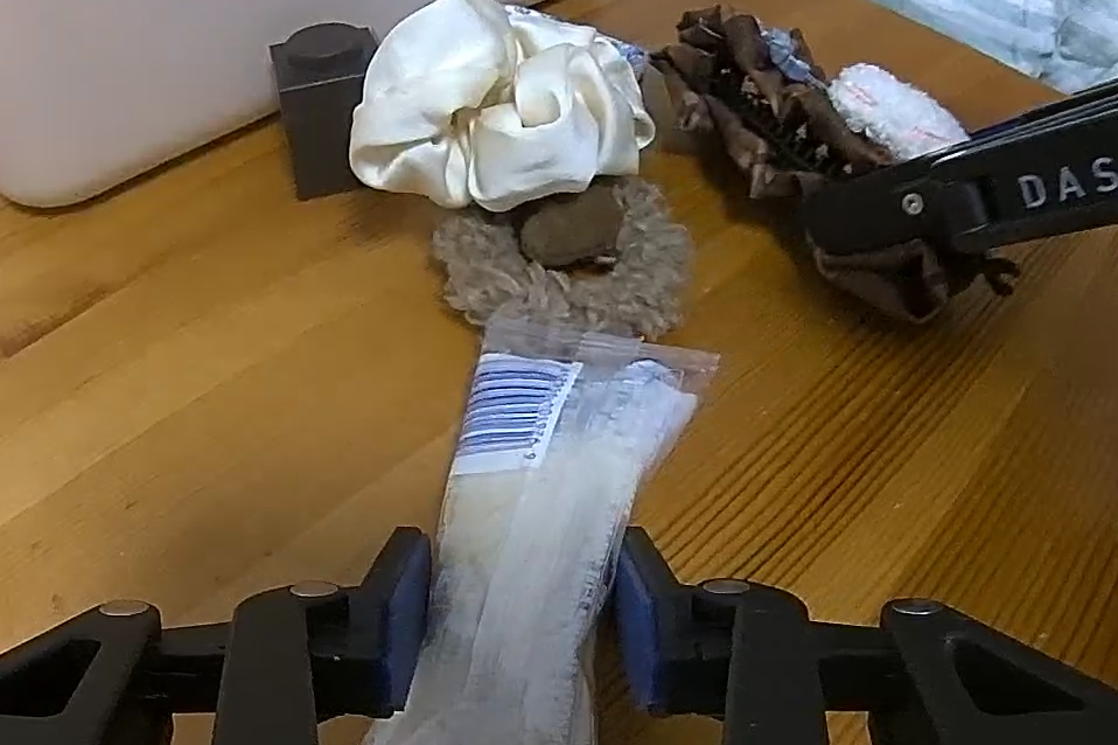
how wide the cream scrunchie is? Maybe 6.7 cm.
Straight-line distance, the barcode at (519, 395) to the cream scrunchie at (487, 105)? About 6.7 cm apart.
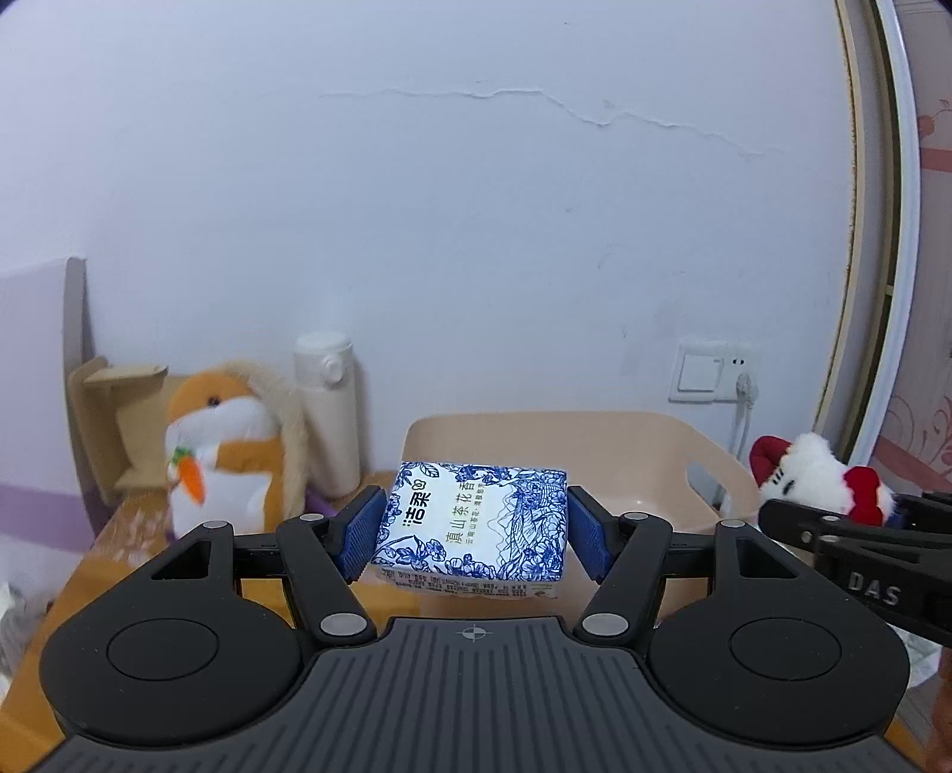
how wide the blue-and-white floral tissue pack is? Maybe 5.4 cm.
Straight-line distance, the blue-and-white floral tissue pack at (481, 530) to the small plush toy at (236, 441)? About 29.6 cm apart.
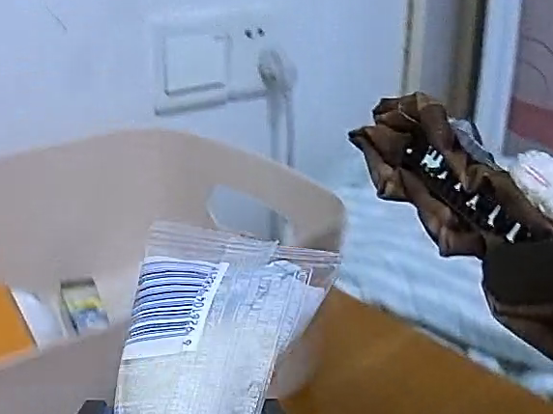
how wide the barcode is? Maybe 1.7 cm.
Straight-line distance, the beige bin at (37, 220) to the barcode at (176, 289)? About 33.5 cm apart.
